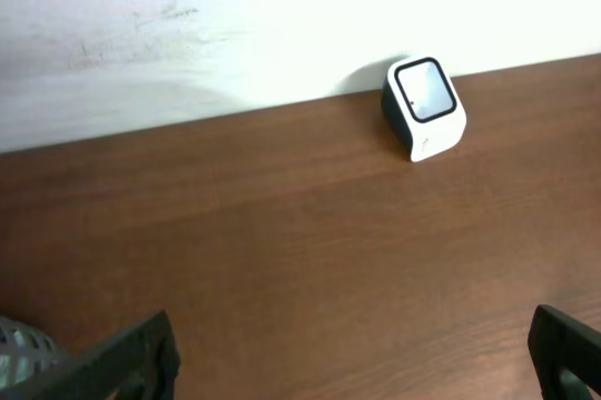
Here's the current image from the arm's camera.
Q: whats the distance gripper tips -> the grey plastic lattice basket near (27, 350)
Reply in plain English.
A: Around 15.1 in to the grey plastic lattice basket near (27, 350).
